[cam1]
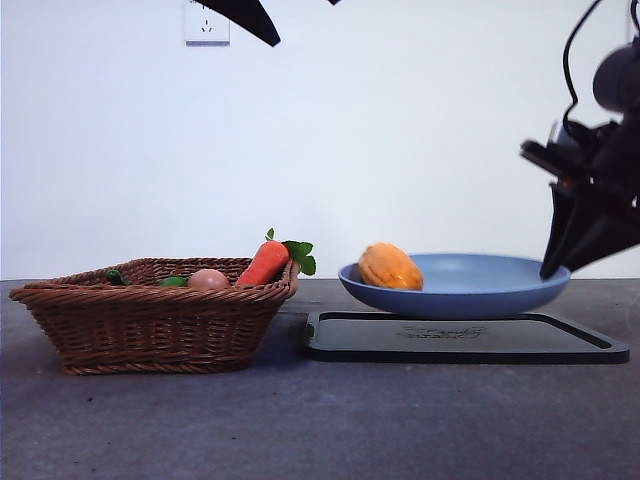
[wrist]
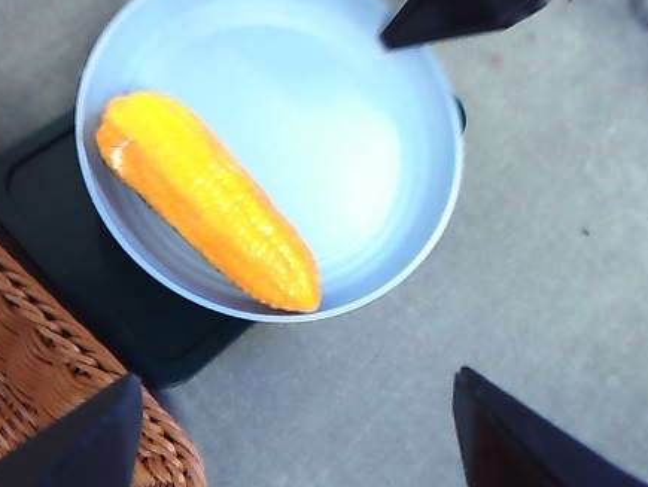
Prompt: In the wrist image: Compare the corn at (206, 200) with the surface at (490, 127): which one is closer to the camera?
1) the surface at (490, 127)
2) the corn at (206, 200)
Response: 2

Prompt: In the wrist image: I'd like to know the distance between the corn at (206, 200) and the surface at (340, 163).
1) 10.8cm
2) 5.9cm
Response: 1

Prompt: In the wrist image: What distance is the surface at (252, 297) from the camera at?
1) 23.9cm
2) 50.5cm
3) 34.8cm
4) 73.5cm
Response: 3

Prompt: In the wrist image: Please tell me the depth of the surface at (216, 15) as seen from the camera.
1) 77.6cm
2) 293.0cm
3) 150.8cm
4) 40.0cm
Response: 4

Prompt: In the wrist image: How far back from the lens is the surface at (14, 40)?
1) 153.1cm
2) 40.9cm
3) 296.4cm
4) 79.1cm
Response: 2

